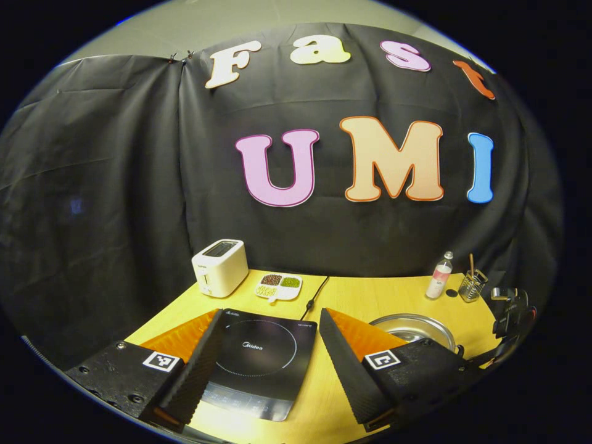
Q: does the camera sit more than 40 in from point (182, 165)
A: No.
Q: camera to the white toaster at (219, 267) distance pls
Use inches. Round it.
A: About 21 in.
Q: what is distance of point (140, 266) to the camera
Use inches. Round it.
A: About 22 in.
